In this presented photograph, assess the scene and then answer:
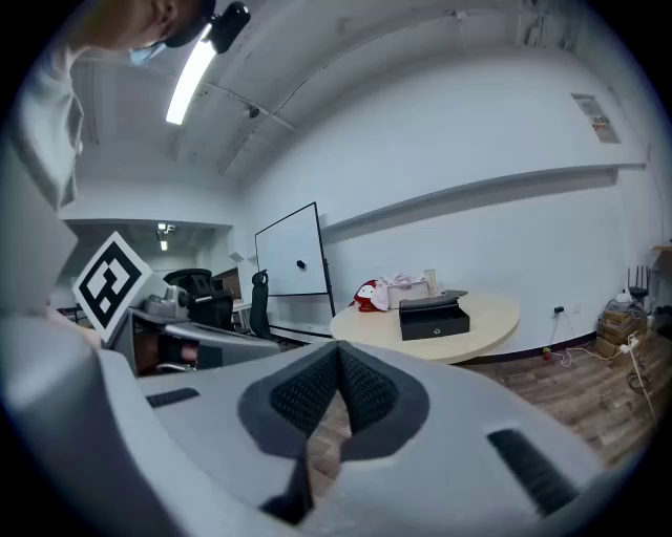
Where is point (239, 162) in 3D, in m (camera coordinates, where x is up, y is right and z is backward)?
(1.774, -1.663, -2.183)

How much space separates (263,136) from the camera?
1844 millimetres

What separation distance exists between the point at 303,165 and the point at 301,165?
42 mm

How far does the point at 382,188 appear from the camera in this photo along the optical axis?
4.009ft

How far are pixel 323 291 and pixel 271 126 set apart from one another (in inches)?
93.51

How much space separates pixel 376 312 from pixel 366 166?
1233 mm

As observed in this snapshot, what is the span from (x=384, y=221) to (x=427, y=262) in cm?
51.3

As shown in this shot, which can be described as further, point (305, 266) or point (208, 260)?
point (208, 260)

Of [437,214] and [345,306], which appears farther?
[345,306]

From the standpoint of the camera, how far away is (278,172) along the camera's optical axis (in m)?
1.981

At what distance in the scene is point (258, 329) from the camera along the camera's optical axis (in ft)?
4.313

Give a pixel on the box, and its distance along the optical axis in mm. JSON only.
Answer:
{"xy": [432, 317], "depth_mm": 564}

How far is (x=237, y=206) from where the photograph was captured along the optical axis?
101.89 inches

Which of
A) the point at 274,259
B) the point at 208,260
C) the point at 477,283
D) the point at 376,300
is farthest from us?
the point at 208,260

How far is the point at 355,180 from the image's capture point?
53.39 inches

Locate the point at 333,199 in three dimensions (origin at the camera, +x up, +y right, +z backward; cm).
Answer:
(65.1, -3.7, -150.2)

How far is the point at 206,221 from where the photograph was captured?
212.7 cm

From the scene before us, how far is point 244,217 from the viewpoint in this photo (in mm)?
2601
